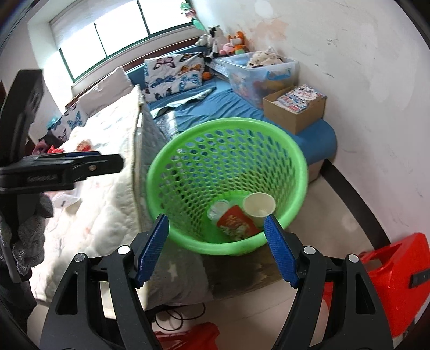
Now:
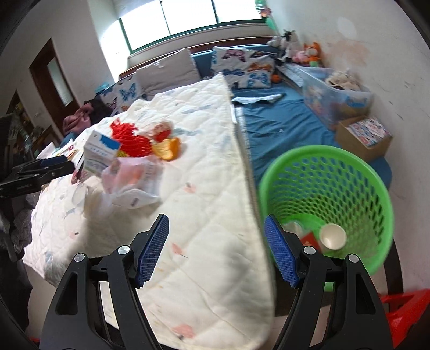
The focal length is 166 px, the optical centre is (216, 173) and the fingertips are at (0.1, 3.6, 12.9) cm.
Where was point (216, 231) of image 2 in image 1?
[108, 210]
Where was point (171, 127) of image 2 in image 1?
[90, 143]
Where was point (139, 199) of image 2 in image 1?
[66, 201]
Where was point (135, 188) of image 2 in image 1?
[64, 193]
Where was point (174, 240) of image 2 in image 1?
[86, 224]
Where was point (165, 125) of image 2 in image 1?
[84, 143]
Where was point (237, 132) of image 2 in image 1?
[135, 133]
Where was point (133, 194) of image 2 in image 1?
[62, 198]
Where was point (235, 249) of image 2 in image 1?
[117, 220]
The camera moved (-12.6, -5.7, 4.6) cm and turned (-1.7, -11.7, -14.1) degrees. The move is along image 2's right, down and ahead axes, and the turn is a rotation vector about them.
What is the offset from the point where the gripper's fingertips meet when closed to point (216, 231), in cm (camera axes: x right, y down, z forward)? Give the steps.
In image 1: (108, 210)
Lens distortion: too large to triangulate
Depth by eye ≈ 19.4 cm
Right of the camera ≈ 0.0 cm
Down from the camera ≈ 7.0 cm
From the fingertips = (right, down, depth) - fingertips = (0.0, 7.0, 19.4) - (0.1, 3.6, 12.9) = (-0.1, 3.4, 6.5) cm
Would closing now pinch that exact spot? no
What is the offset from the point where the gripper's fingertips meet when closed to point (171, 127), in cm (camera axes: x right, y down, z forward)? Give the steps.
In image 1: (90, 143)
Lens distortion: too large to triangulate
Depth by eye ≈ 33.9 cm
Right of the camera ≈ -9.6 cm
Down from the camera ≈ -10.0 cm
From the fingertips = (right, down, depth) - fingertips = (-9.6, -10.0, 33.9) - (0.1, 3.6, 12.9) = (-9.7, -13.6, 21.0) cm
Would closing now pinch that exact spot? no
